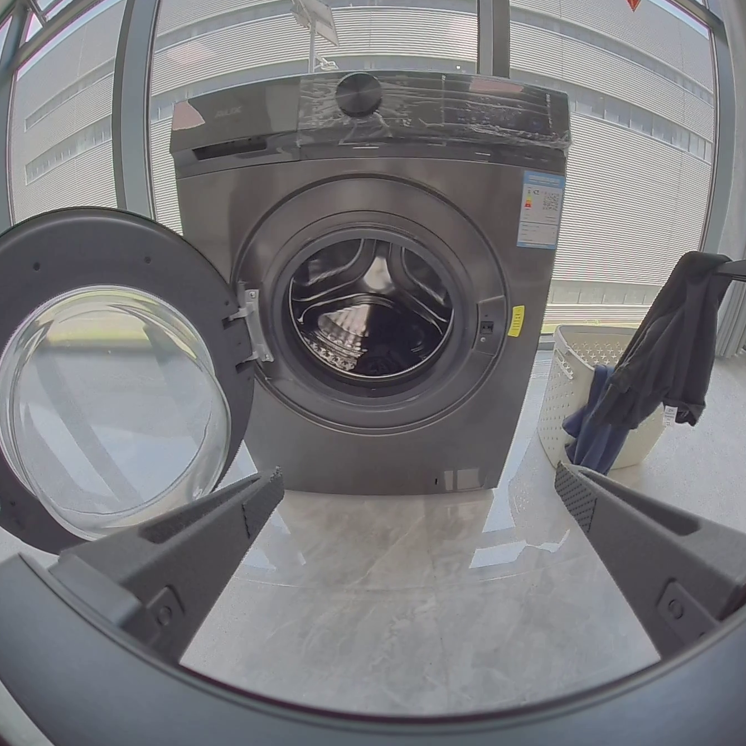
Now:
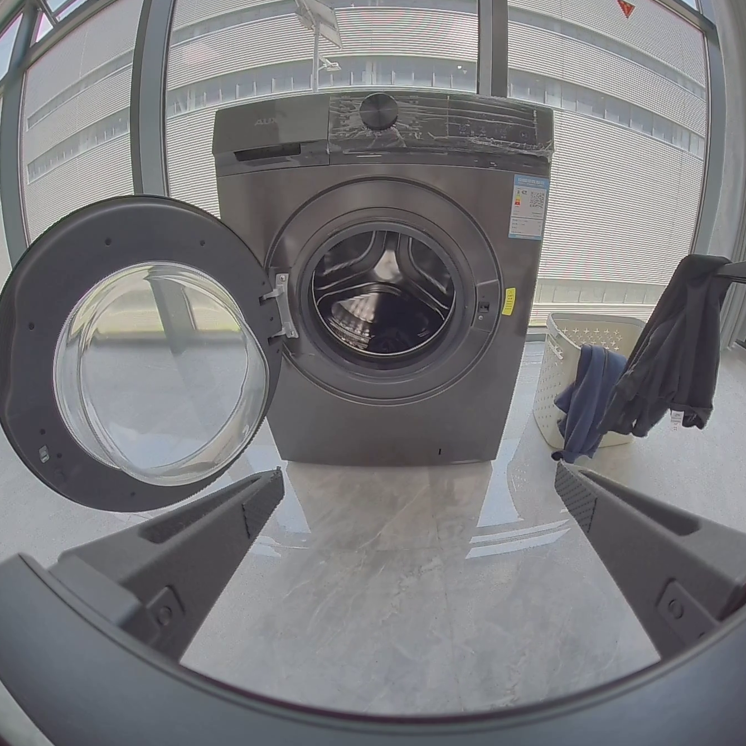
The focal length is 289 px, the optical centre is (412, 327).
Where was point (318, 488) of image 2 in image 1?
[304, 518]
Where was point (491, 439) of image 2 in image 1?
[493, 466]
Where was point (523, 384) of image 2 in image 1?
[526, 398]
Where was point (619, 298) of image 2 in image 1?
[620, 298]
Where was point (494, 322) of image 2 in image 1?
[499, 344]
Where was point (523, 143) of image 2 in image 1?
[534, 132]
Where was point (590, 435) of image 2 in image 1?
[603, 462]
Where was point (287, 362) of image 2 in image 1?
[262, 388]
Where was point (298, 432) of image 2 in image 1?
[280, 460]
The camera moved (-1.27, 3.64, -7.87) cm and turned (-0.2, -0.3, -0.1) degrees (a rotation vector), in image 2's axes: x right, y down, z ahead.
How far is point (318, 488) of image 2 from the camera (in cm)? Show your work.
Same point in image 1: (304, 518)
Lens distortion: too large to triangulate
Depth by eye: about 66.7 cm
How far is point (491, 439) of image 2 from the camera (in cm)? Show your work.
Same point in image 1: (493, 466)
Lens distortion: too large to triangulate
Depth by eye: about 70.0 cm
